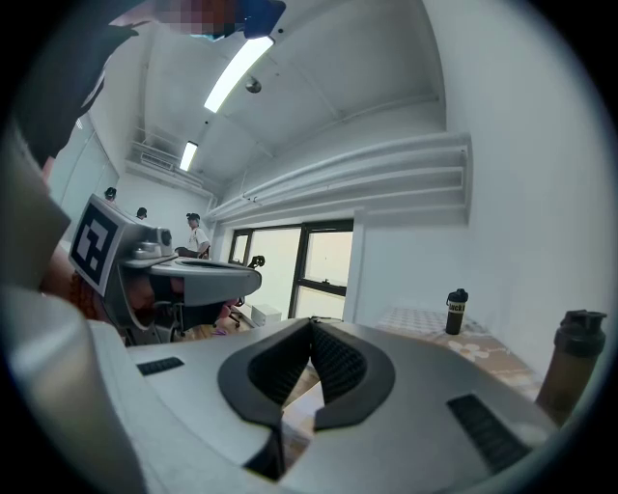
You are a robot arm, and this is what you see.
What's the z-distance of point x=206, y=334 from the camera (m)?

roughly 1.546 metres

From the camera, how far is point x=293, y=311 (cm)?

roughly 206.8 centimetres

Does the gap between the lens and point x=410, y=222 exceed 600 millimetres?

yes

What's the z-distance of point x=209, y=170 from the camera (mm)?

roughly 3324 millimetres

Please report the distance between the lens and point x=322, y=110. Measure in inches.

roughly 66.0 inches

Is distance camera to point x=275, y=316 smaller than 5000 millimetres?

yes

